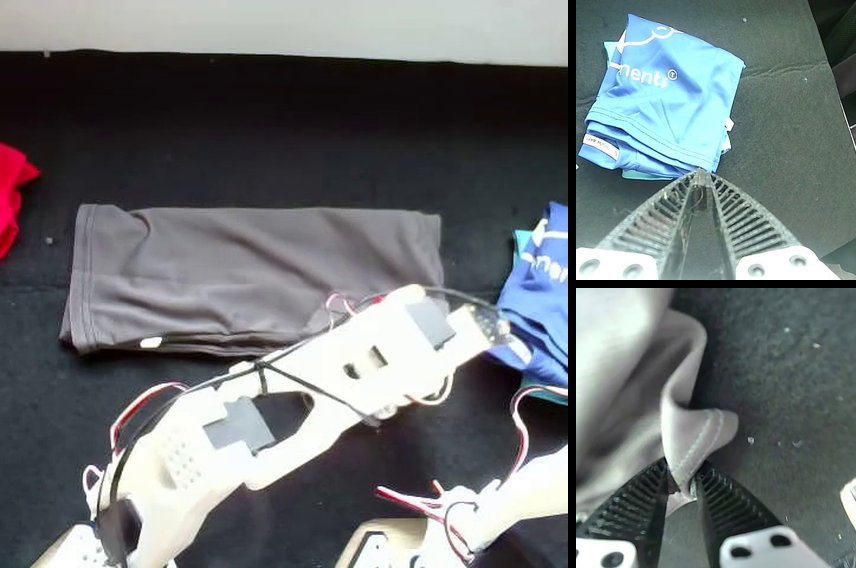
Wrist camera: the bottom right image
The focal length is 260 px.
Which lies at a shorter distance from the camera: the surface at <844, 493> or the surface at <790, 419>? surface at <790, 419>
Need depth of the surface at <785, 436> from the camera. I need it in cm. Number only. 12.7
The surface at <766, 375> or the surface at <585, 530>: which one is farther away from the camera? surface at <766, 375>
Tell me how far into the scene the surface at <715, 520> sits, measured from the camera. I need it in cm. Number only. 9.1
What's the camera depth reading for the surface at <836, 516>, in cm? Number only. 15.8
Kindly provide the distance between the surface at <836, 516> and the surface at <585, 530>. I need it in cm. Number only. 13.5
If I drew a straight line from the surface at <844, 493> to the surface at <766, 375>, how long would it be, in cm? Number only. 8.4
